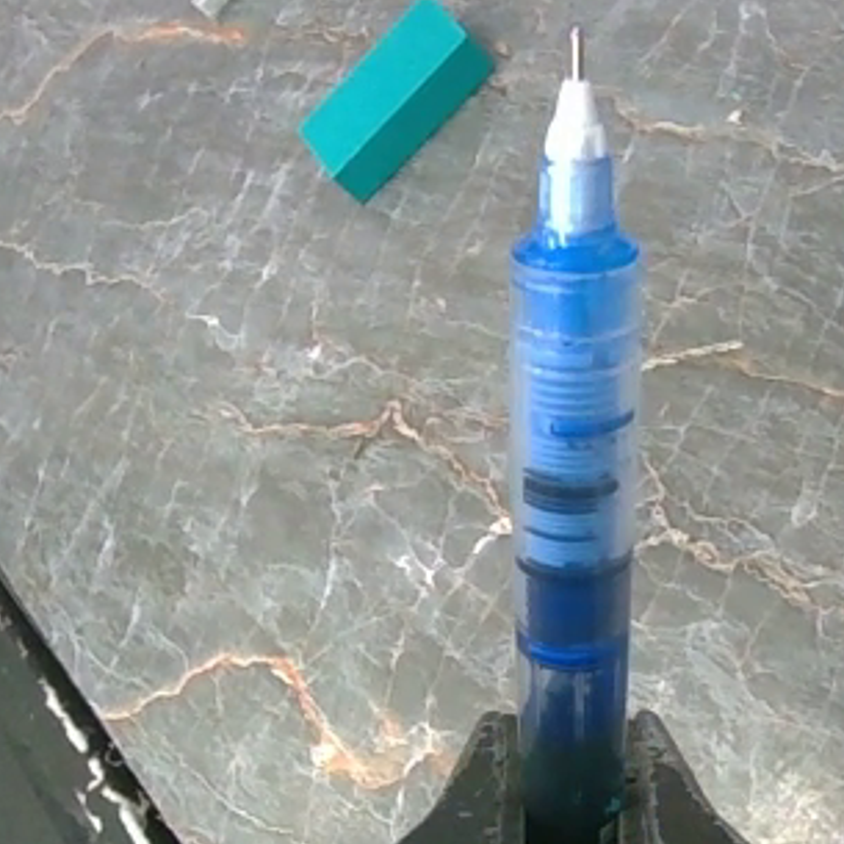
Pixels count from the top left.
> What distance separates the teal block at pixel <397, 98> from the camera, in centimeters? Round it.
The teal block at pixel <397, 98> sits about 30 centimeters away.
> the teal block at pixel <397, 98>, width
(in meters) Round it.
Around 0.03 meters, I'd say.
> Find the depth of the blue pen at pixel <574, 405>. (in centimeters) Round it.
It's roughly 9 centimeters from the lens.
